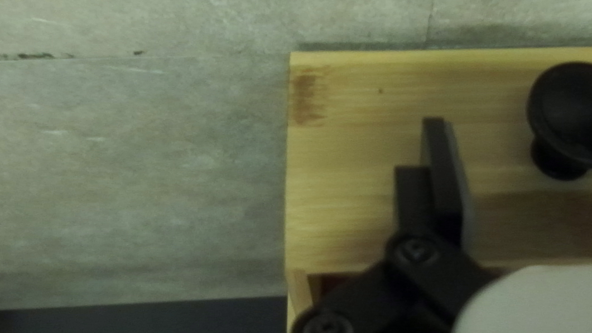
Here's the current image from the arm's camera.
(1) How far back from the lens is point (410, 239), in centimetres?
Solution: The camera sees point (410, 239) at a depth of 11 cm.
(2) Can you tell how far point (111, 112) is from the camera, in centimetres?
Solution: The distance from the camera to point (111, 112) is 24 cm.
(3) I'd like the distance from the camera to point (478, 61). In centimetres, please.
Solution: The distance from the camera to point (478, 61) is 18 cm.
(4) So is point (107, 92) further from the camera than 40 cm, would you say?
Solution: Nope
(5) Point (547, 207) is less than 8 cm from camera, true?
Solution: Nope
